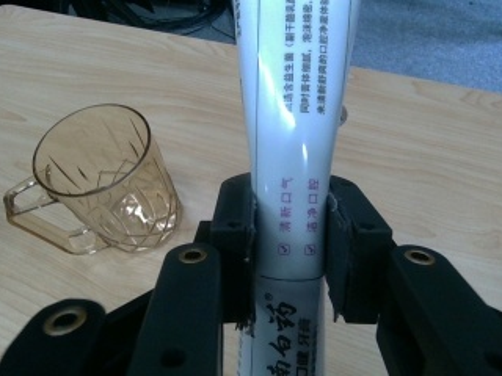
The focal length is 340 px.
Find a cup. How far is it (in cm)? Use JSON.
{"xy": [101, 176], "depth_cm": 28.9}
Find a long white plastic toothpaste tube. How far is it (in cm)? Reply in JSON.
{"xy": [295, 33], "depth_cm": 7.8}
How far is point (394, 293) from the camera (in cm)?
6.8
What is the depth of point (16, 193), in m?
0.23
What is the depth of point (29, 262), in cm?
28.9
